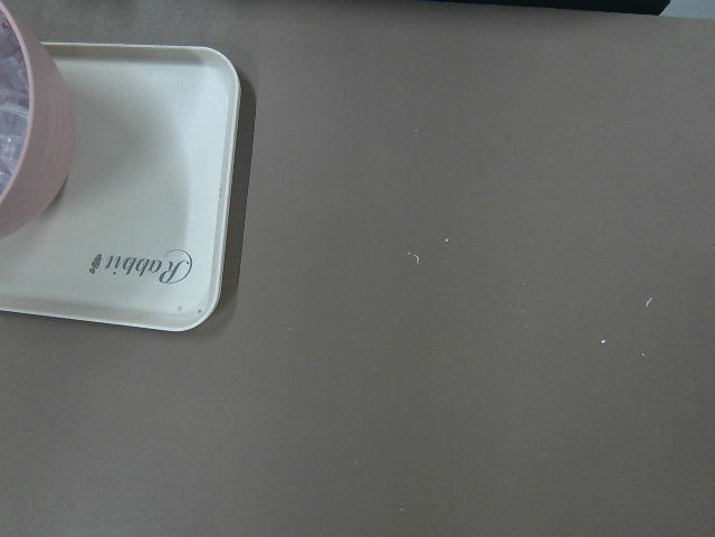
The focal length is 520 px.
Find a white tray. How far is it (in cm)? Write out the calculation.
Position in the image: (124, 201)
Edges: (105, 322), (133, 45)
Apparent size = sqrt((133 - 105)^2 + (322 - 45)^2) = 278 px
Physical size ≈ 22.7 cm
Depth = focal length * physical size / apparent size = 520 * 22.7 / 278 = 42.5 cm
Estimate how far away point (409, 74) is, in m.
0.40
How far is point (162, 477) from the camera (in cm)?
41.6
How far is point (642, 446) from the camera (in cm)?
36.5
